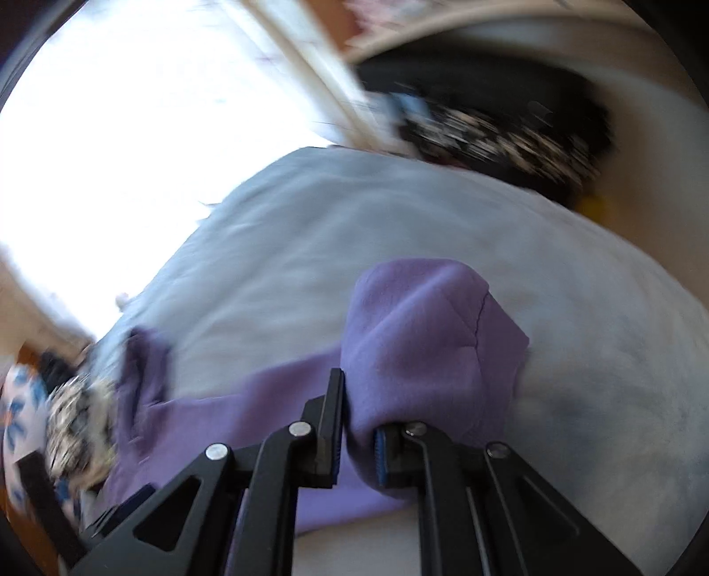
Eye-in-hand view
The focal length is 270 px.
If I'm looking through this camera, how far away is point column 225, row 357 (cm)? 36.6 cm
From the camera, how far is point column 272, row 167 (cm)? 87.2 cm
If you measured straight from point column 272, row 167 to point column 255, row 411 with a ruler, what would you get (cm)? 89.6 cm
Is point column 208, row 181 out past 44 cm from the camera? Yep
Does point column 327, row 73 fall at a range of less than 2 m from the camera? Yep
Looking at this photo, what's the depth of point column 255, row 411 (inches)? 9.9 in
